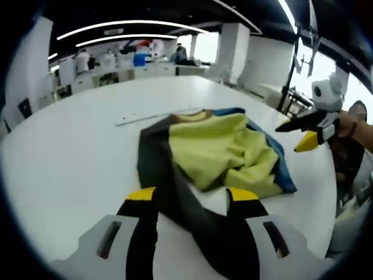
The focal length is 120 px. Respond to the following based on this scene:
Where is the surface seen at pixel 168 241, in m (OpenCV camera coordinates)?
(-0.027, 0.124, 0.108)

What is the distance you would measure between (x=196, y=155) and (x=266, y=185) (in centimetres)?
12.2

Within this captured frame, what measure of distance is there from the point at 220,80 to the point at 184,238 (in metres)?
2.67

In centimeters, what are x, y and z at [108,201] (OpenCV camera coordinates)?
(-12.0, 9.2, 13.3)

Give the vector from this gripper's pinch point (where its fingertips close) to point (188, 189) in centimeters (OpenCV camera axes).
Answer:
(-0.2, 2.4, 4.2)

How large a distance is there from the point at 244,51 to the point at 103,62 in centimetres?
432.7

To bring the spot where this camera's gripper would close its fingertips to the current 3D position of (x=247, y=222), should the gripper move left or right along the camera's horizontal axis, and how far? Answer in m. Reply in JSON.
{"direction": "right", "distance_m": 0.038}

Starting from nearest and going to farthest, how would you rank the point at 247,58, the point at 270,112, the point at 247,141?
the point at 247,141 < the point at 270,112 < the point at 247,58

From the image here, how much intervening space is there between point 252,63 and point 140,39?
527.3 centimetres

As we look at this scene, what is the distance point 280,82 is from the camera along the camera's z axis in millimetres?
3209

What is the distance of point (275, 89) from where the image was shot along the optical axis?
5.760ft

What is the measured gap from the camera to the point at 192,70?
2664 mm

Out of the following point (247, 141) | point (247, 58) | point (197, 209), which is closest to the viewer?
point (197, 209)

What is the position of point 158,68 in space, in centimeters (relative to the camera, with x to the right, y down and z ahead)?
(-59.0, -122.7, 191.0)

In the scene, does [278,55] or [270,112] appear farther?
[278,55]

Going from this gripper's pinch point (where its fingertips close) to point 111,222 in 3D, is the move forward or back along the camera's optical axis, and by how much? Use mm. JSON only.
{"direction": "back", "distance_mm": 73}

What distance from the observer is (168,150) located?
21.5 cm

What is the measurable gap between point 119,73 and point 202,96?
4155 mm

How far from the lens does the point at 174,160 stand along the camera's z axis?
19.6 centimetres

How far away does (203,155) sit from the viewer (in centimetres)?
19.3

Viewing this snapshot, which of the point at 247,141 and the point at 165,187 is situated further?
the point at 247,141

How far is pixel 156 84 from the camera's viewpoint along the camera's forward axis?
24.85 inches

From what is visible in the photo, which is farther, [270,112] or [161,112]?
[270,112]

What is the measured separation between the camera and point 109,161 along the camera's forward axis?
7.47 inches

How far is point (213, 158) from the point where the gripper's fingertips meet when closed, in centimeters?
7.1

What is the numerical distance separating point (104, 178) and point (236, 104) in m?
0.55

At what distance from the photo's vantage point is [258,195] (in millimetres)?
156
